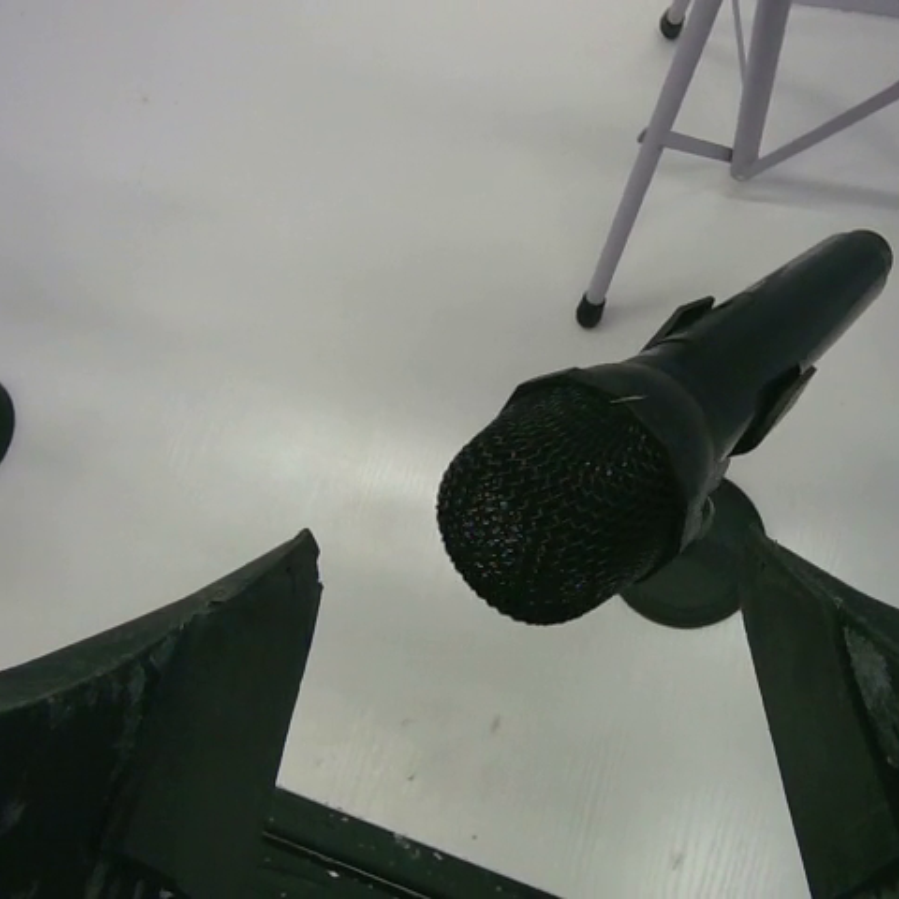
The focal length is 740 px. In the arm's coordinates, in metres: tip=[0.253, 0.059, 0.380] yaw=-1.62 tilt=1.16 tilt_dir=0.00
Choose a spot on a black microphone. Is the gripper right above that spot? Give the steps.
Black microphone: at (579, 491)
Spot straight below the gripper: (527, 550)
Offset right in the picture ≈ 0.014 m
Offset up in the picture ≈ 0.004 m
Picture right, in the arm's axes = (cos(yaw), sin(yaw)) = (cos(-1.62), sin(-1.62)) = (-0.049, -0.999)
Picture up, in the arm's axes = (-sin(yaw), cos(yaw)) = (0.999, -0.049)
Move = offset right · picture right + offset up · picture up = 0.014 · (-0.049, -0.999) + 0.004 · (0.999, -0.049) = (0.003, -0.014) m
Goal = tip + move = (0.253, 0.059) + (0.003, -0.014) = (0.256, 0.045) m
Length of the move = √(0.003² + (-0.014)²) = 0.014 m
Lined up (within 0.02 m)? 0.014 < 0.02, so yes
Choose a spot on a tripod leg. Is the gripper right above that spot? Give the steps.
Tripod leg: at (609, 263)
Spot straight below the gripper: (527, 550)
Offset right in the picture ≈ 0.004 m
Offset up in the picture ≈ 0.242 m
Picture right, in the arm's axes = (cos(yaw), sin(yaw)) = (cos(-1.62), sin(-1.62)) = (-0.049, -0.999)
Picture up, in the arm's axes = (-sin(yaw), cos(yaw)) = (0.999, -0.049)
Move = offset right · picture right + offset up · picture up = 0.004 · (-0.049, -0.999) + 0.242 · (0.999, -0.049) = (0.242, -0.016) m
Goal = tip + move = (0.253, 0.059) + (0.242, -0.016) = (0.495, 0.043) m
Length of the move = √(0.242² + (-0.016)²) = 0.243 m
Lined up (within 0.02 m)? 0.243 ≥ 0.02, so no
